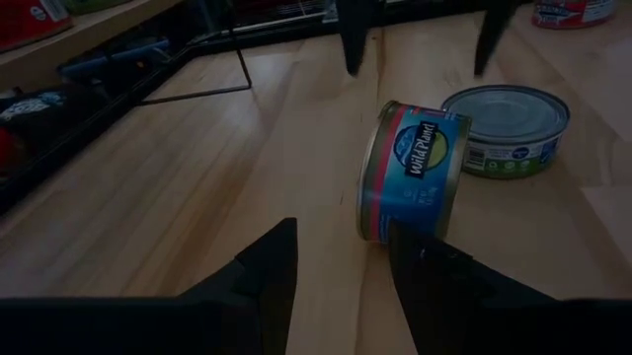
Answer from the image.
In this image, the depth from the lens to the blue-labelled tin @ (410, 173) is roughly 15.2 centimetres.
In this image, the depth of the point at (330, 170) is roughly 27.8 centimetres.
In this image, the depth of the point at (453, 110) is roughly 24.7 centimetres.
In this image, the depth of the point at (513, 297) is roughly 5.9 centimetres.
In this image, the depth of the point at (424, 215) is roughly 15.4 centimetres.
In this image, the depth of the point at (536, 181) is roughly 22.1 centimetres.
